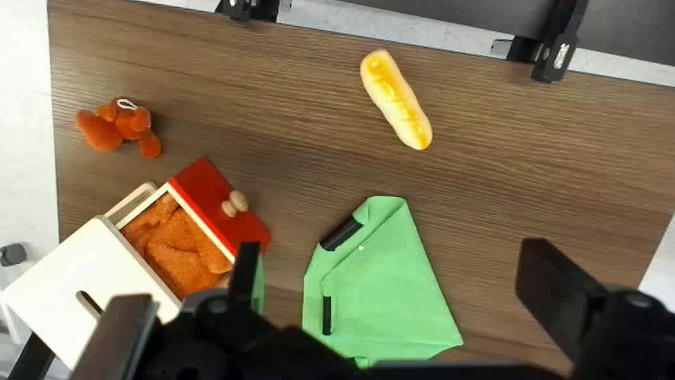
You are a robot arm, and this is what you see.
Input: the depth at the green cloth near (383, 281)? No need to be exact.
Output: 50 cm
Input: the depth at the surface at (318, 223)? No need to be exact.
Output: 50 cm
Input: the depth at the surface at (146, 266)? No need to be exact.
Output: 42 cm
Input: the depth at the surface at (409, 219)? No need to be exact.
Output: 48 cm
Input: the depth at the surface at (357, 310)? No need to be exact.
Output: 52 cm
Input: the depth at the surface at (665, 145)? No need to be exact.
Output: 43 cm
